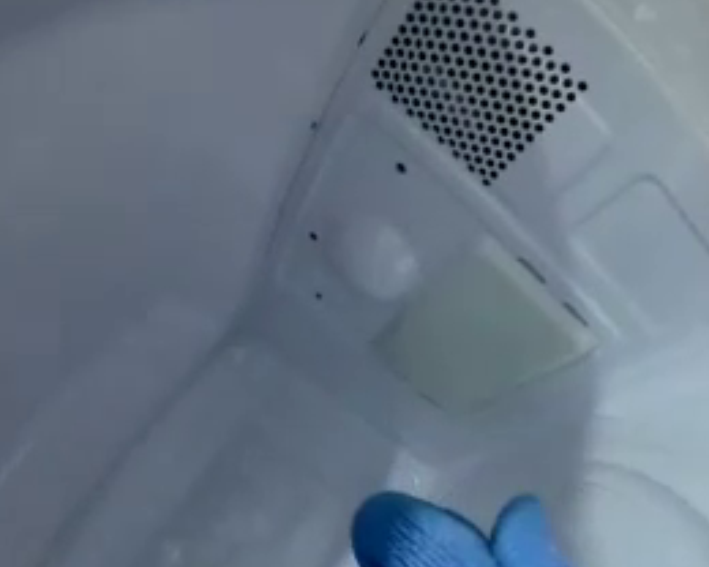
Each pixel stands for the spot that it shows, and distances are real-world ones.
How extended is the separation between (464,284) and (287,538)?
0.642 ft

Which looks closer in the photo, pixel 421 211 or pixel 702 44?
pixel 702 44

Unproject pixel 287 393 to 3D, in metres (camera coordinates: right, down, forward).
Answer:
(-0.047, 0.072, 0.279)

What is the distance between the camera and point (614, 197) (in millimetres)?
117

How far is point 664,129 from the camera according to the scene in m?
0.099

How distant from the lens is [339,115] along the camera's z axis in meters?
0.162

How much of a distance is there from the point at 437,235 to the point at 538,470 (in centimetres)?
12.1

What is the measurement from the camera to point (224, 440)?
10.02 inches

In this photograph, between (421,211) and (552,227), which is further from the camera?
(421,211)

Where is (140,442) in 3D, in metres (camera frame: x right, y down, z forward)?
(-0.130, 0.085, 0.234)

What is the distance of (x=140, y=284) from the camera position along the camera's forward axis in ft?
0.637

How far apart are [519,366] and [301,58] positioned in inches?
5.88

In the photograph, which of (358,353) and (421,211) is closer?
(421,211)

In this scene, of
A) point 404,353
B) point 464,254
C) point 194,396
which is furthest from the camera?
point 194,396

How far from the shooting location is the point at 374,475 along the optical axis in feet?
0.886

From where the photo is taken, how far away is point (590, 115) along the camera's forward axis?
0.110 m

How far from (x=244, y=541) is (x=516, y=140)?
0.256 meters

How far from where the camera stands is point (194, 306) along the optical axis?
0.236 m

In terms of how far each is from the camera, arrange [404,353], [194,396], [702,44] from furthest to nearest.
1. [194,396]
2. [404,353]
3. [702,44]

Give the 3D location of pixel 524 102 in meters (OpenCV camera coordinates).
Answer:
(0.048, -0.058, 0.119)

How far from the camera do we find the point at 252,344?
0.286m

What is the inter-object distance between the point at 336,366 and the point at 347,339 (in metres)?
0.029

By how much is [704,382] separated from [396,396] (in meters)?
0.171
